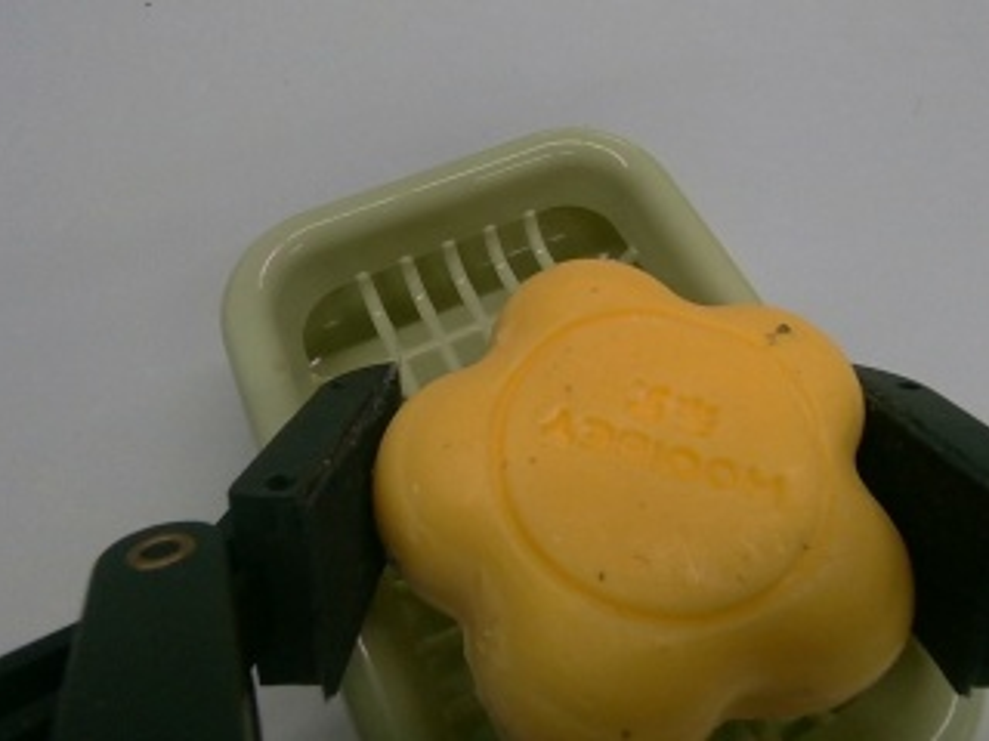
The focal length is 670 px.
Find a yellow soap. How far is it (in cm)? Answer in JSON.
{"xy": [632, 517], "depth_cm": 6.7}
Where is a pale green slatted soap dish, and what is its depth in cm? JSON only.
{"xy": [372, 285], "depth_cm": 12.6}
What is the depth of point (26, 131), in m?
0.162
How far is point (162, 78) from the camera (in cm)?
17.1
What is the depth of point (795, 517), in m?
0.068
